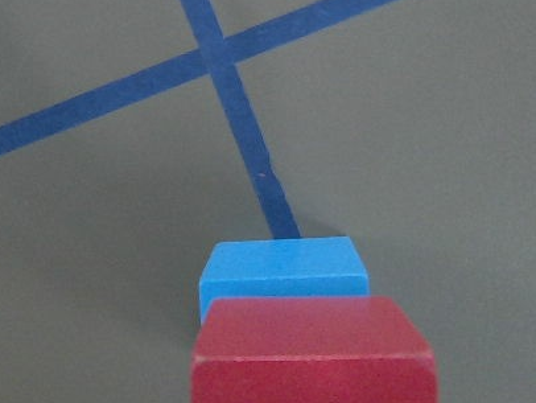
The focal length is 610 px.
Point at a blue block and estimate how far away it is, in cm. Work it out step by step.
Position in the image: (313, 272)
Edge pixels: (199, 284), (359, 258)
Size in the image = √((359 − 199)² + (284 − 258)²) = 162 px
Real size ≈ 5.1 cm
Depth = focal length × real size / size in the image = 610 × 5.1 / 162 = 19.2 cm
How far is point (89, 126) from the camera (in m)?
0.226
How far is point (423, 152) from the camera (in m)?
0.225
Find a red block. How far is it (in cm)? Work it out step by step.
Position in the image: (301, 378)
Edge pixels: (192, 377), (435, 377)
Size in the image = 435 − 192 = 243 px
Real size ≈ 5.0 cm
Depth = focal length × real size / size in the image = 610 × 5.0 / 243 = 12.6 cm
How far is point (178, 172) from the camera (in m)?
0.226
